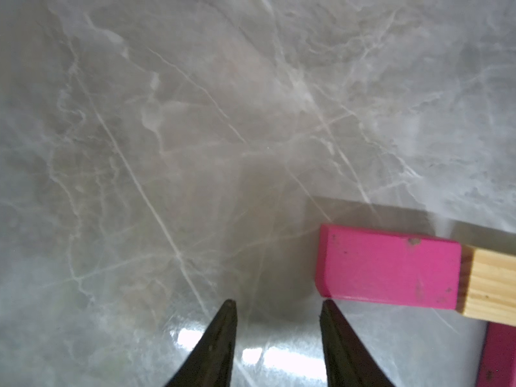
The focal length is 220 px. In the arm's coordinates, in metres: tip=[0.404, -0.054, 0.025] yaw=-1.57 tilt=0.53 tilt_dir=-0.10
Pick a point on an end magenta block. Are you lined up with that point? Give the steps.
End magenta block: pixel (388, 268)
Going straight down, the gripper lands at: (276, 303)
Error right in the image: about 0.048 m
Error up in the image: about 0.019 m
Image right, in the arm's axes = (cos(yaw), sin(yaw)) = (cos(-1.57), sin(-1.57)) = (0.001, -1.000)
Image up, in the arm's axes = (-sin(yaw), cos(yaw)) = (1.000, 0.001)
Move = error right * image right + error up * image up = 0.048 * (0.001, -1.000) + 0.019 * (1.000, 0.001) = (0.019, -0.048) m
Target = tip + move = (0.404, -0.054) + (0.019, -0.048) = (0.423, -0.102) m
Length of the move = sqrt(0.019^2 + (-0.048)^2) = 0.052 m
Lined up (within 0.02 m)? 0.052 >= 0.02, so no
